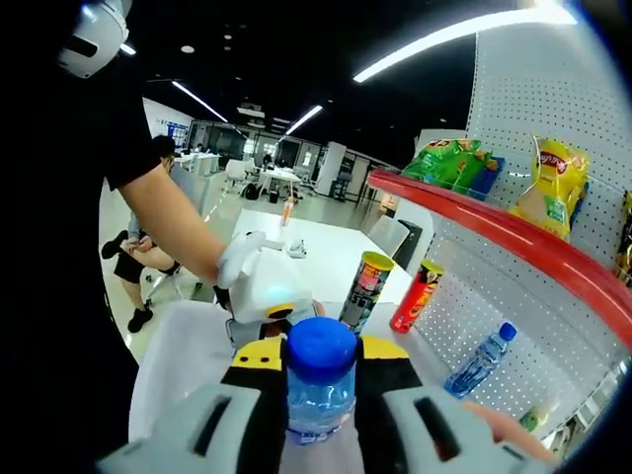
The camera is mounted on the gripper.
the blue cap seen at [321, 348] → the spot at pixel [306, 176] length: 695.8cm
more remote of the blue cap seen at [321, 348] and the spot at pixel [449, 352]: the spot at pixel [449, 352]
more distant of the spot at pixel [477, 176] / the spot at pixel [306, 176]: the spot at pixel [306, 176]
the spot at pixel [484, 343] range from camera: 29.3cm
range to the spot at pixel [176, 355]: 26.7cm
sensor-to-spot at pixel [278, 184] distance: 576.4cm
